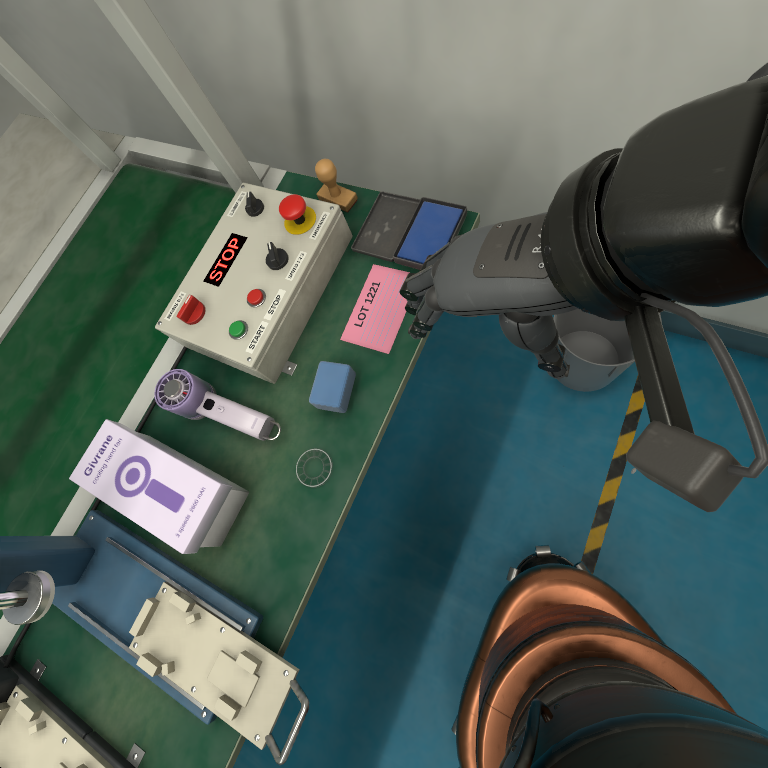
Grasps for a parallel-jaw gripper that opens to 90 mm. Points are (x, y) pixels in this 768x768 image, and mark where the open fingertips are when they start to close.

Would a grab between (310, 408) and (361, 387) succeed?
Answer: Yes

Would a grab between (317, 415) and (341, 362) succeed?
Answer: Yes

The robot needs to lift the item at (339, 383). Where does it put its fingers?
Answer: [[309, 380], [366, 389]]

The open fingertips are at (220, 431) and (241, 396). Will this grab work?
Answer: Yes

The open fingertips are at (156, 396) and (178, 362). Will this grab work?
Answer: No

